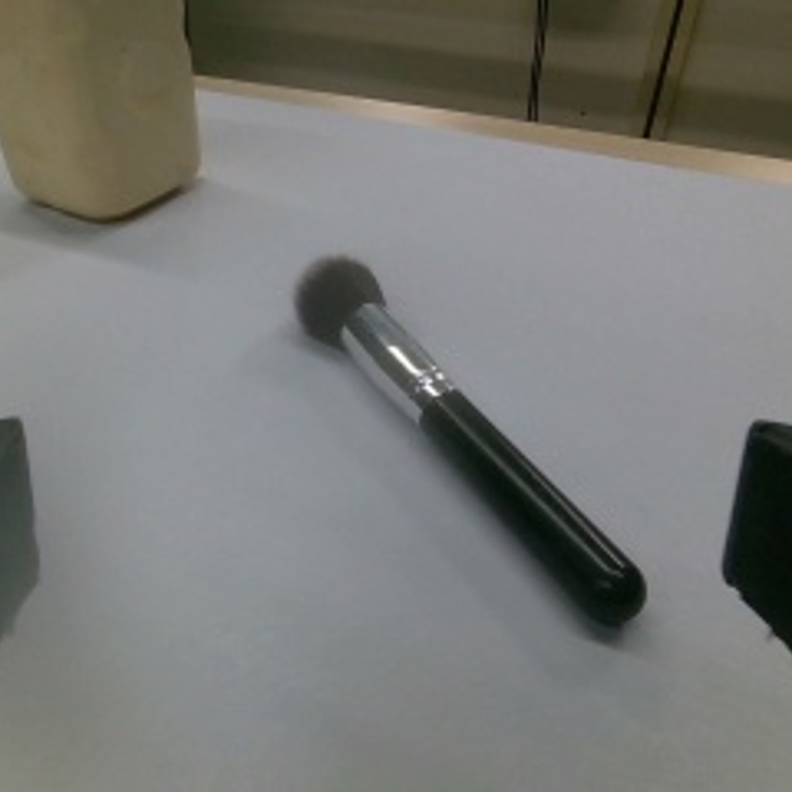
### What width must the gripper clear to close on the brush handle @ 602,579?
Maybe 15 mm.

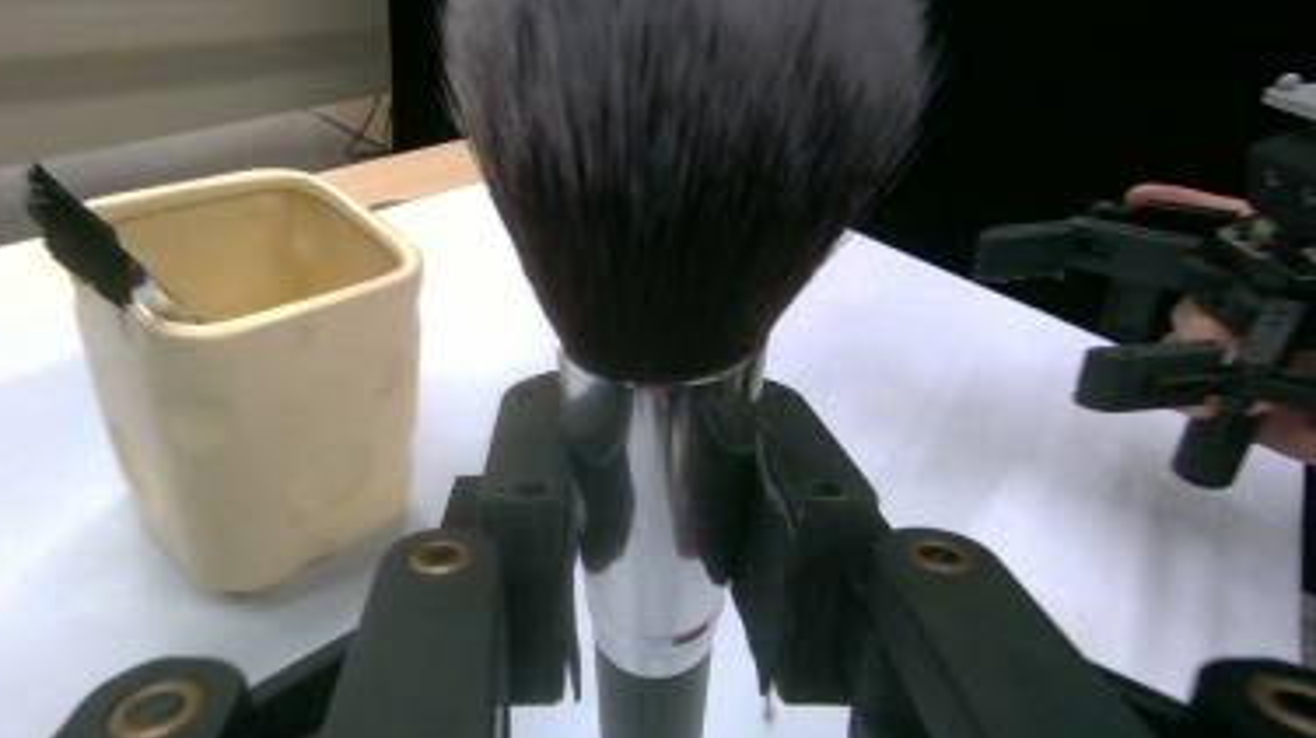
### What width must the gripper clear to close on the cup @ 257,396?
Maybe 89 mm.

